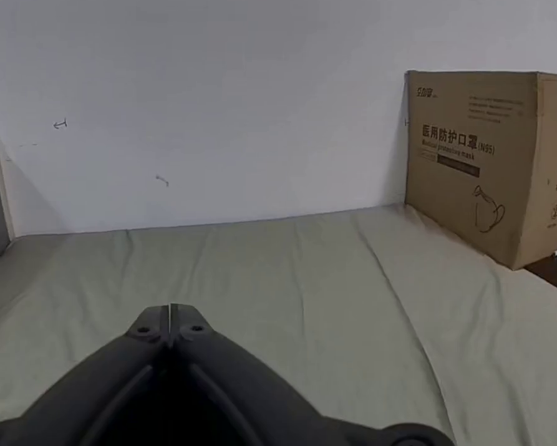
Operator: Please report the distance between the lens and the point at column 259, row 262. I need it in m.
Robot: 0.96 metres
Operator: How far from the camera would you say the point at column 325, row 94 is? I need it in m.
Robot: 1.18 metres
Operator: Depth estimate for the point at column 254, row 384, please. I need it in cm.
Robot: 8 centimetres
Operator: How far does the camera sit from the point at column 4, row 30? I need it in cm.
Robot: 80 centimetres
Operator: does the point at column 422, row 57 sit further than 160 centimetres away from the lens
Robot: nope
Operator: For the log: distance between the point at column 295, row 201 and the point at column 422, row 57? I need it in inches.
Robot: 29 inches
